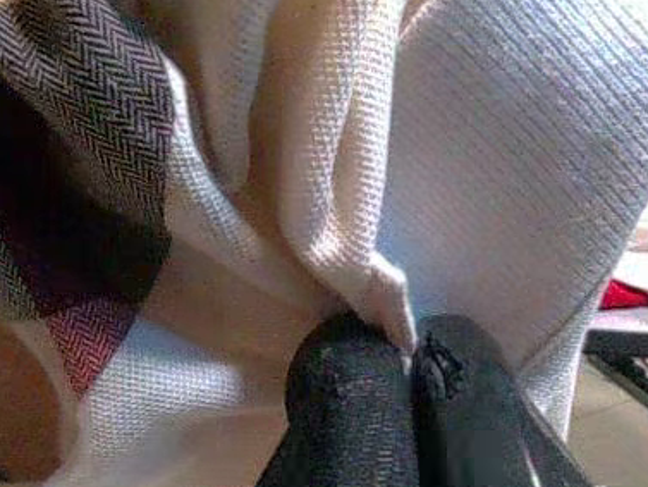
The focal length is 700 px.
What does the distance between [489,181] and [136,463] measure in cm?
6.7

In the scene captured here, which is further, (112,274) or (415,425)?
(112,274)

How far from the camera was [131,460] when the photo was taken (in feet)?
0.343

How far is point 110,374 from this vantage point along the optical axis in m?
0.100

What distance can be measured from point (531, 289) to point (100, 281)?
60 millimetres

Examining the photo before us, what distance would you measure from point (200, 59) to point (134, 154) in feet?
0.042

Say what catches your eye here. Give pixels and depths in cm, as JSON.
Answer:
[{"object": "cream garment", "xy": [473, 138], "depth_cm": 8.4}]

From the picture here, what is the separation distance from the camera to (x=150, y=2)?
3.07 inches

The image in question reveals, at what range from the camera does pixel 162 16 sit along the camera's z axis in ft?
0.256

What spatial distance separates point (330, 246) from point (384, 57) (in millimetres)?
21

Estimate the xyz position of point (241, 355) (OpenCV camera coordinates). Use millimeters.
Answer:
(-12, 16, 99)

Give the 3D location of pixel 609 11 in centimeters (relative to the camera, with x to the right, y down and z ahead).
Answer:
(3.2, -2.6, 7.8)

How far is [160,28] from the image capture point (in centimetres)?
7.9

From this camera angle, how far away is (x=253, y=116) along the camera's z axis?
0.080 m

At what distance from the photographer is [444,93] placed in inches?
3.20

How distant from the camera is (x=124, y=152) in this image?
8.0 centimetres
